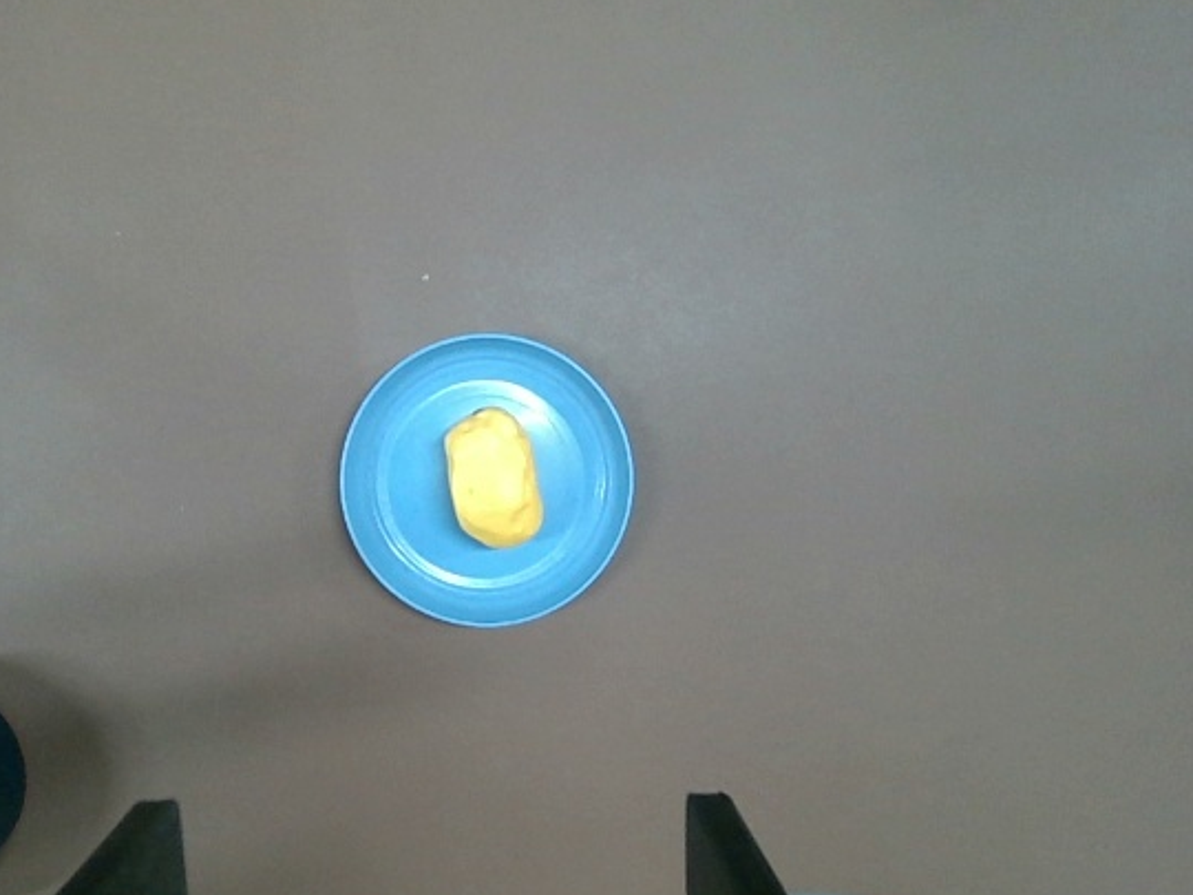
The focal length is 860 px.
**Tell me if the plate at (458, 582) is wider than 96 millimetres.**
Yep.

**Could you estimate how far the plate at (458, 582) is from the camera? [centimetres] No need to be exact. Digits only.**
59

